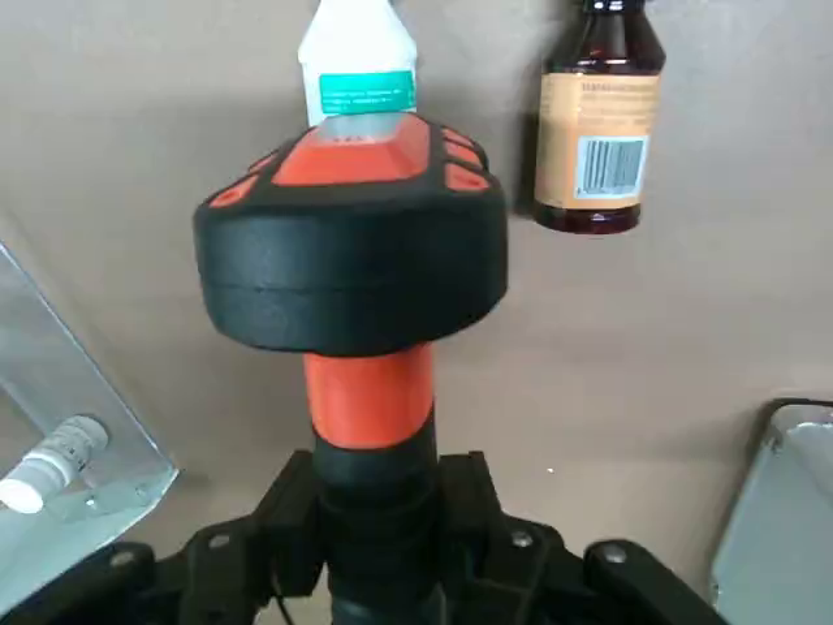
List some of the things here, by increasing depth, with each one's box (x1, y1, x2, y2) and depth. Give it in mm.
- brown bottle: [535, 0, 665, 234], 175 mm
- white plastic bottle: [298, 0, 418, 126], 179 mm
- small white bottle: [0, 415, 108, 514], 298 mm
- clear plastic bin: [0, 243, 177, 615], 323 mm

